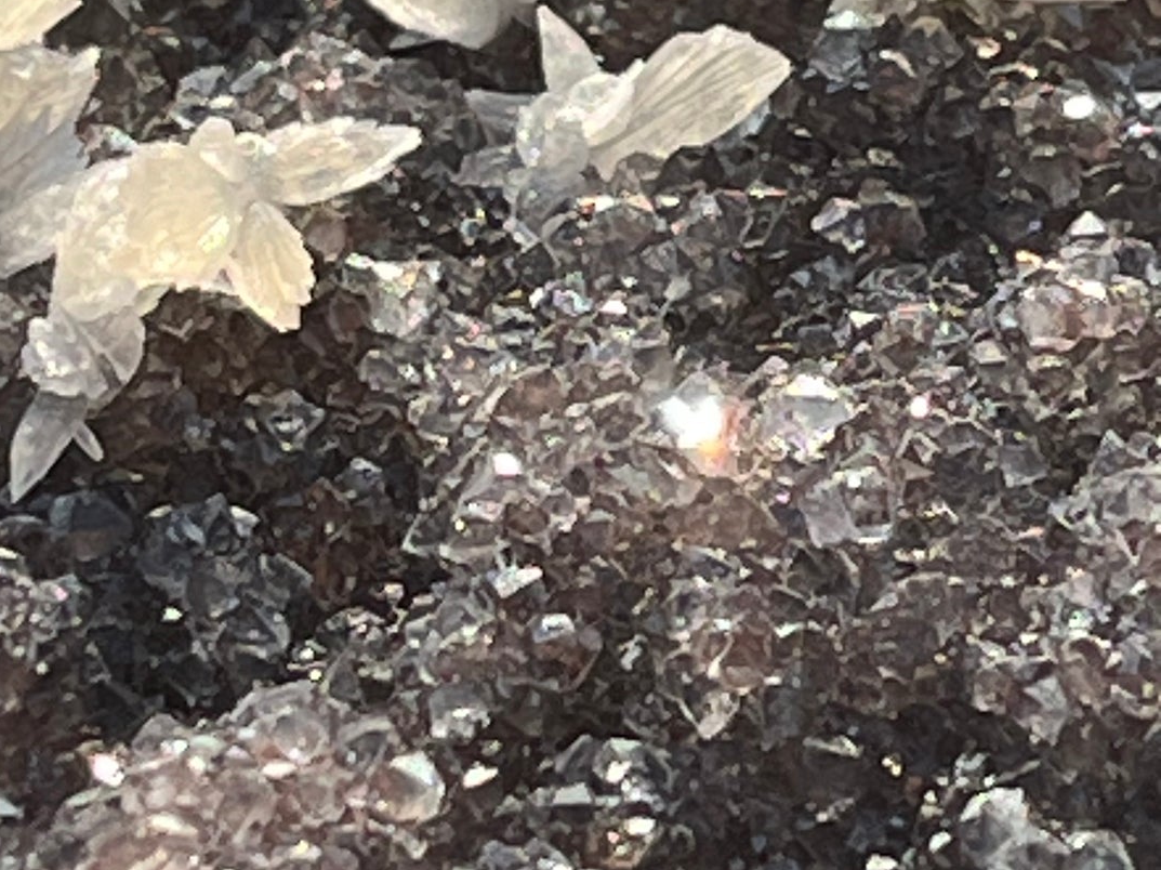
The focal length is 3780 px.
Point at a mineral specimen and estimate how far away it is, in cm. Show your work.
Position in the image: (632, 103)
Edges: (486, 115), (791, 65)
Apparent span = sqrt((791 - 486)^2 + (115 - 65)^2) = 309 px
Physical span ≈ 1.6 cm
Distance from the camera = focal length * physical span / apparent span = 3780 * 1.6 / 309 = 19.6 cm
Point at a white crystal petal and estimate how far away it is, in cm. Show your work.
Position in the image: (684, 96)
Edges: (591, 144), (776, 51)
Apparent span = sqrt((776 - 591)^2 + (144 - 51)^2) = 207 px
Physical span ≈ 1.1 cm
Distance from the camera = focal length * physical span / apparent span = 3780 * 1.1 / 207 = 20.1 cm
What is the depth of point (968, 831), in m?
0.180
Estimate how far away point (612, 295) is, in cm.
19.4
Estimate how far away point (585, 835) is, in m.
0.182
